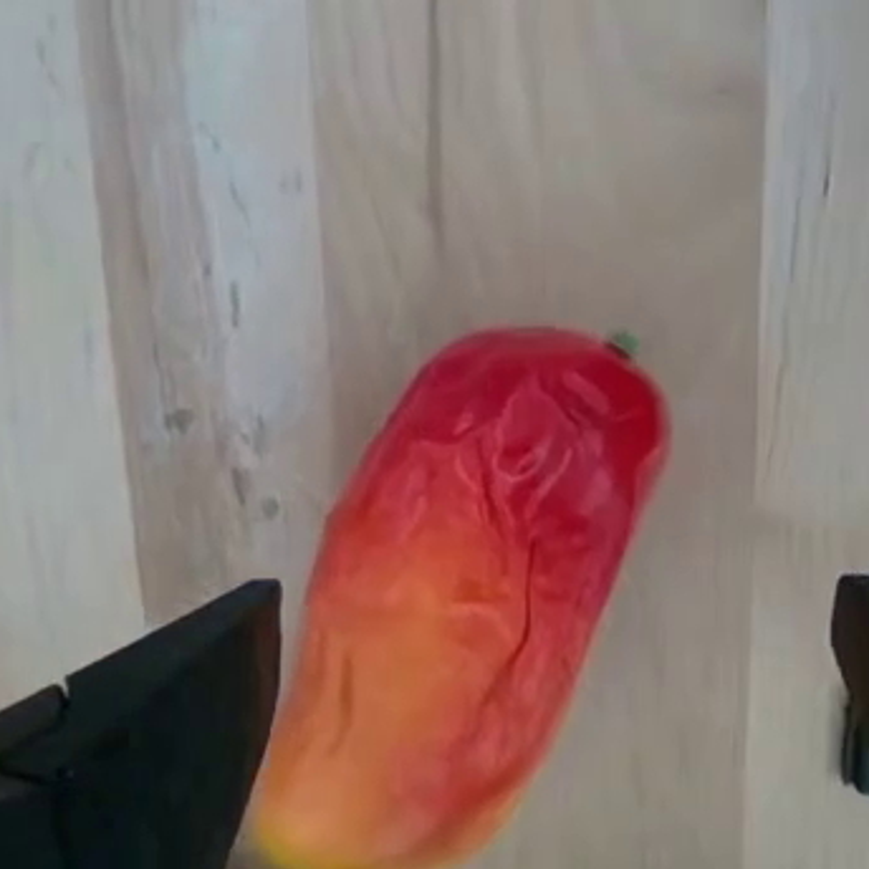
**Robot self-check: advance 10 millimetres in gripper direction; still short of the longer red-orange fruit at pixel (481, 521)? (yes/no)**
yes

